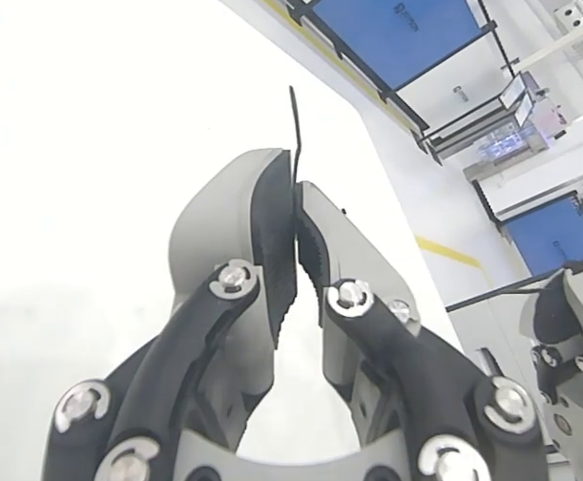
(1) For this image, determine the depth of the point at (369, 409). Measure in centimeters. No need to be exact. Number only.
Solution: 9
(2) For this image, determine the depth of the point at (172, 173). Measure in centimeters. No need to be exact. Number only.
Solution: 30
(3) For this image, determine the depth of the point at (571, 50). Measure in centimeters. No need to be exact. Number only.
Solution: 460
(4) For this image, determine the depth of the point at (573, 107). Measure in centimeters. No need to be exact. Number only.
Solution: 453
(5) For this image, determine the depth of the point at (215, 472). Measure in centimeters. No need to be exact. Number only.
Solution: 7
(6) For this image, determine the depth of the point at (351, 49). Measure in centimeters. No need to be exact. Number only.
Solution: 300
